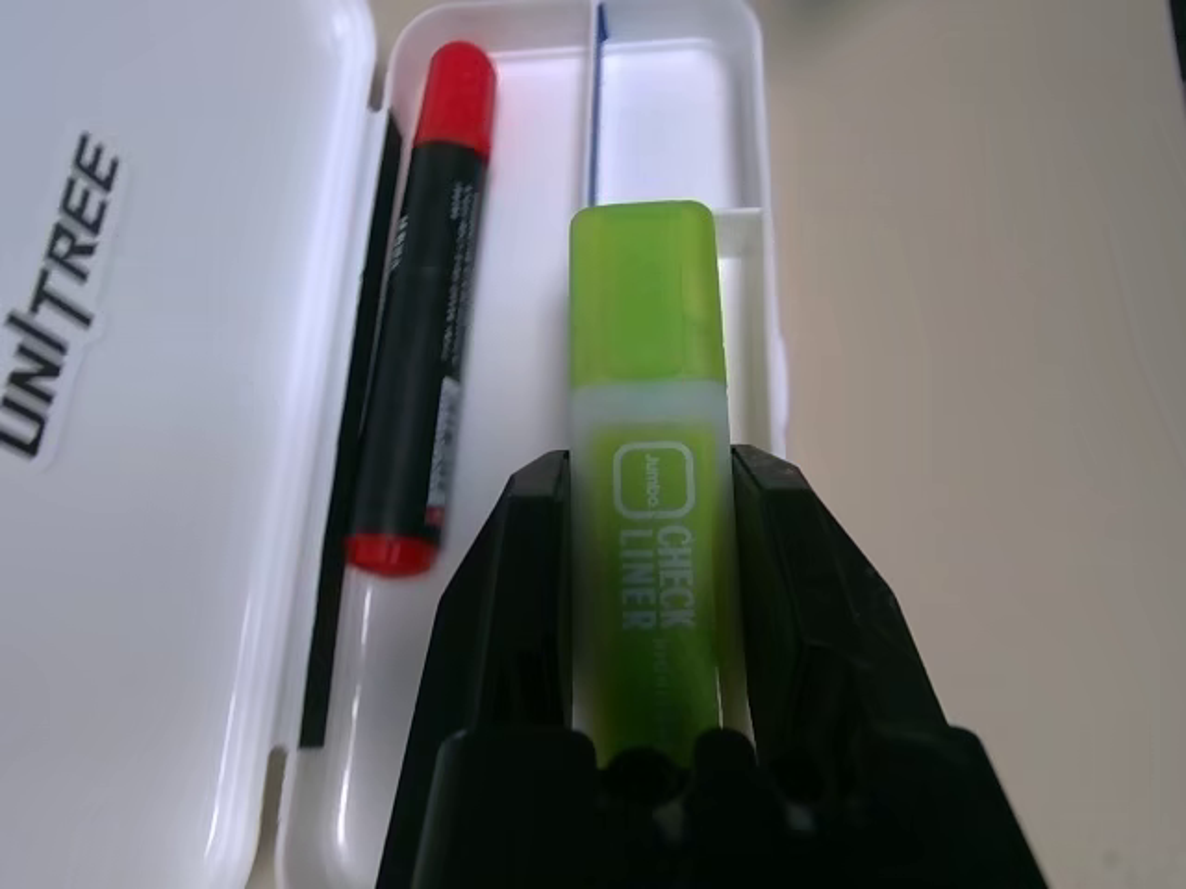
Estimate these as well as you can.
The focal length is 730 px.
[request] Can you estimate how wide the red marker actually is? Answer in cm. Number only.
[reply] 1.7
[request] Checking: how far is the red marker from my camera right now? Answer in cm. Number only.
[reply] 14.8
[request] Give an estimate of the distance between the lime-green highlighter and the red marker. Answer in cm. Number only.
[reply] 5.9
